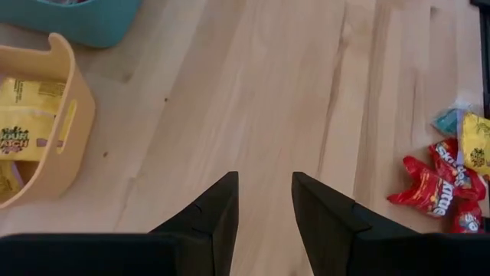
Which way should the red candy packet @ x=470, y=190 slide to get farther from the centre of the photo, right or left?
Right
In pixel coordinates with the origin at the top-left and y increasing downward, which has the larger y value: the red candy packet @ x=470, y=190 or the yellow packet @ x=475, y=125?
The red candy packet
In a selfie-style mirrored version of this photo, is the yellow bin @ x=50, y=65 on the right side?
Yes
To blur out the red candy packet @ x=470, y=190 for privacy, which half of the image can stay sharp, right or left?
Left
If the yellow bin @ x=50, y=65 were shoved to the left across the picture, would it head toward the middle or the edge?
The edge
